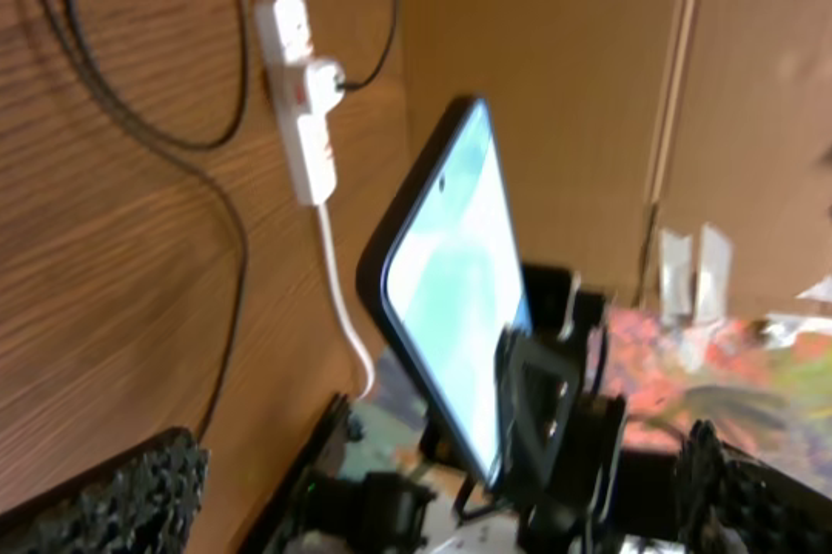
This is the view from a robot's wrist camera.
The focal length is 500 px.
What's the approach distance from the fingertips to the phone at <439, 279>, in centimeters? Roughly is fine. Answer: 6
